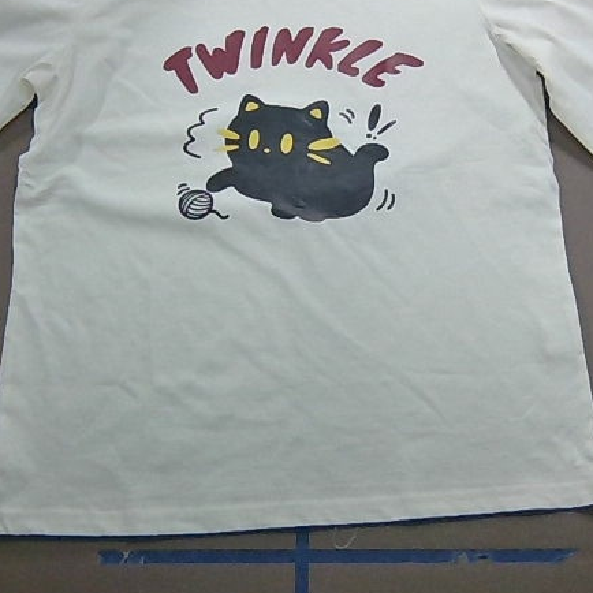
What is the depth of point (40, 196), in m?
0.86
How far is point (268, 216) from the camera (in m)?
0.85
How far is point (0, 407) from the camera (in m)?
0.79
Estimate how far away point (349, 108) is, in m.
0.90
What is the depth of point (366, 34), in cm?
92.3
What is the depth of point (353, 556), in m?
0.76
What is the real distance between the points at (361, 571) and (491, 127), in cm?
40.7
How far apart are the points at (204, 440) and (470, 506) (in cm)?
22.3
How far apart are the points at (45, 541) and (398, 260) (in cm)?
37.2
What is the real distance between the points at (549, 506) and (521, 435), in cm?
6.0
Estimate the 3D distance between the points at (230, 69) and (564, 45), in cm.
31.9
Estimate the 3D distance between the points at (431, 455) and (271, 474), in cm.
13.2
